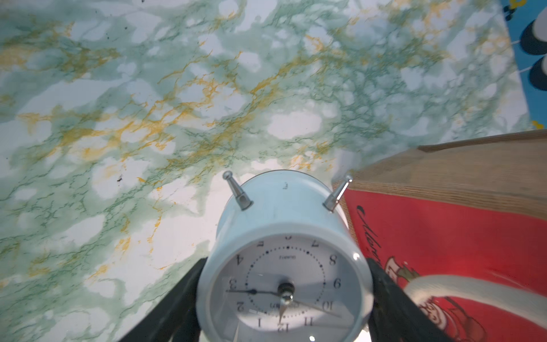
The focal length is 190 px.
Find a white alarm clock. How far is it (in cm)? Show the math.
Location: (281, 213)
Opposite edges: (209, 255), (362, 255)
Span in the image = 362 - 209 = 153 px
Actual span ≈ 6.5 cm
Depth = focal length · actual span / span in the image = 190 · 6.5 / 153 = 8.1 cm
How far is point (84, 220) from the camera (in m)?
0.211
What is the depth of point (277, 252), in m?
0.085
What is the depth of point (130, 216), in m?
0.223
